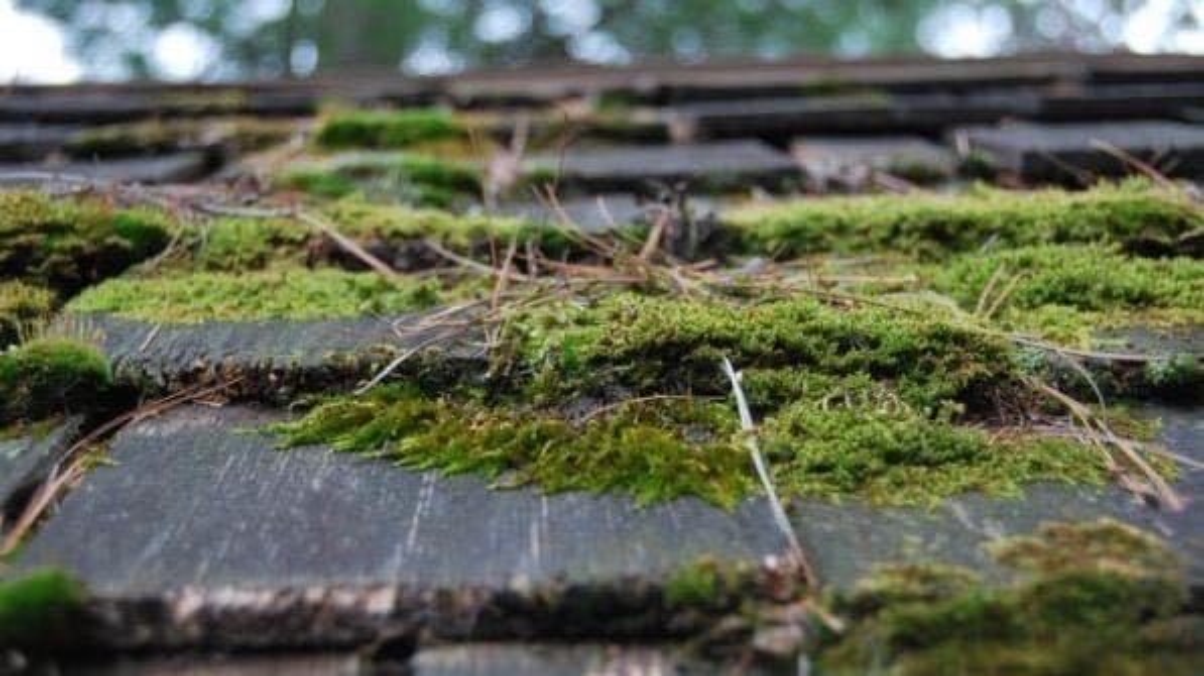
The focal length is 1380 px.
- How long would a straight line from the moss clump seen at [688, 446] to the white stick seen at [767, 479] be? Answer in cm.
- approximately 2.9 cm
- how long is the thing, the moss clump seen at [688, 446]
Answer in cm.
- approximately 26.5 cm
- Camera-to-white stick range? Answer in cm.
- approximately 41.2 cm
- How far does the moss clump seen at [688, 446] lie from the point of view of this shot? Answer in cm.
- approximately 42.9 cm
